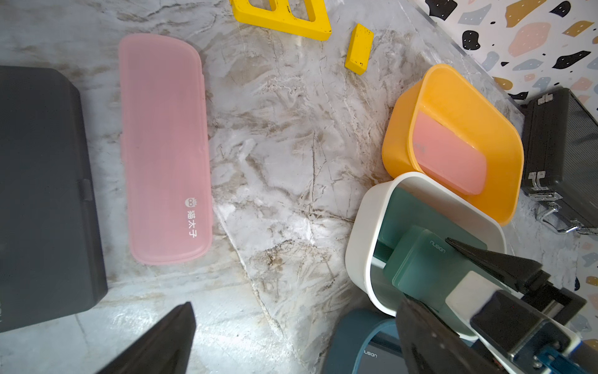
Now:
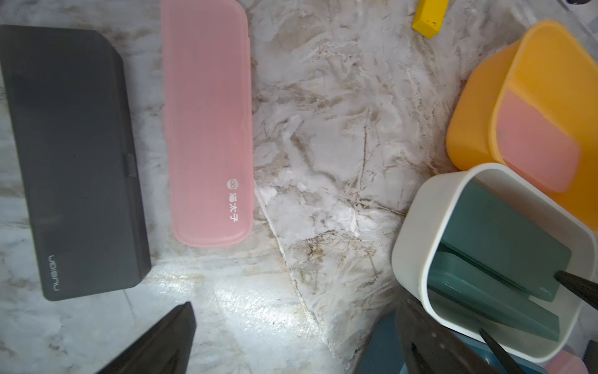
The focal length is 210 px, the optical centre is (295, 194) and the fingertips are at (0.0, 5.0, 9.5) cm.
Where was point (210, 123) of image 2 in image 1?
[168, 147]
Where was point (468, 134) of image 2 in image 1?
[396, 149]
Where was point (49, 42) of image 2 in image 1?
[4, 79]
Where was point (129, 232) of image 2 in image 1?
[83, 254]
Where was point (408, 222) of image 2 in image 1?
[355, 227]
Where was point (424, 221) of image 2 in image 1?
[365, 225]
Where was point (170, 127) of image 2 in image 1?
[128, 153]
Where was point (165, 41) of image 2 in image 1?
[123, 77]
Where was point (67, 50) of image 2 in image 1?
[22, 85]
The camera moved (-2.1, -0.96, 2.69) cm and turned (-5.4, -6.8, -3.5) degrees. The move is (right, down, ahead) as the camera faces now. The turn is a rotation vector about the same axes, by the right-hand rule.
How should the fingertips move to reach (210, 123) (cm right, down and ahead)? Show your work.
Same point in image 1: (168, 147)
Lens distortion: small
Corrected for the turn = (168, 147) rotated by (5.4, 6.8, 3.5) degrees = (201, 123)
Parallax in x = 201 - 210 = -9 px, too small to triangulate
Depth ≈ 19.3 cm
Right of the camera ≈ -7.8 cm
Down from the camera ≈ -6.1 cm
From the fingertips = (right, down, depth) - fingertips = (-7.8, -6.1, 19.3) - (0.0, 5.0, 9.5) = (-7.8, -11.1, 9.8) cm
Is that point where the fingertips would close? no
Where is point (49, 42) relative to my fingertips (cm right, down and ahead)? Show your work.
Same point in image 1: (4, 79)
Lens distortion: small, but non-square pixels can throw off triangulation
Depth ≈ 15.6 cm
Right of the camera ≈ -18.3 cm
Down from the camera ≈ -10.6 cm
From the fingertips = (right, down, depth) - fingertips = (-18.3, -10.6, 15.6) - (0.0, 5.0, 9.5) = (-18.3, -15.6, 6.1) cm
Is that point where the fingertips would close? no
